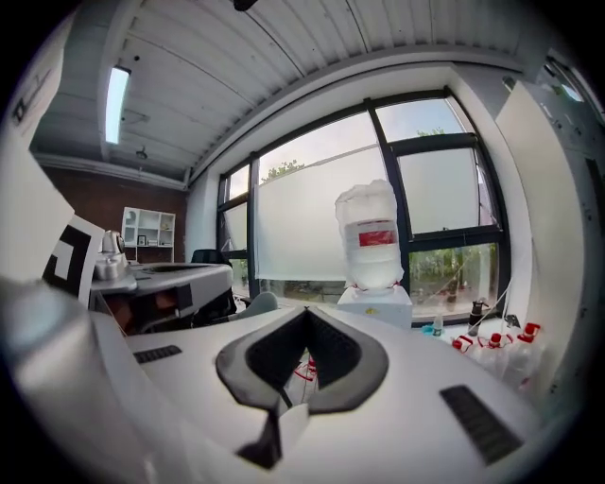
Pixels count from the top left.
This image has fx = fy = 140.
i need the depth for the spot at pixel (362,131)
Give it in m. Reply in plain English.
I'd estimate 1.15 meters.

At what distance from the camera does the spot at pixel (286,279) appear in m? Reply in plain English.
The camera is 1.55 meters from the spot at pixel (286,279).

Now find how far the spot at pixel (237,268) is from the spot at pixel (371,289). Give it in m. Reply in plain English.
The distance is about 1.99 meters.

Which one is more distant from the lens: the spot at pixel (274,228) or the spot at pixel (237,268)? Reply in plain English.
My answer is the spot at pixel (237,268).

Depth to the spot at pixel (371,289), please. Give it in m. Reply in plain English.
About 0.55 meters.

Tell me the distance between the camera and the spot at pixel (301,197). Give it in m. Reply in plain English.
The camera is 1.49 meters from the spot at pixel (301,197).

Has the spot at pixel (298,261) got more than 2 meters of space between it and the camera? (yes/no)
no

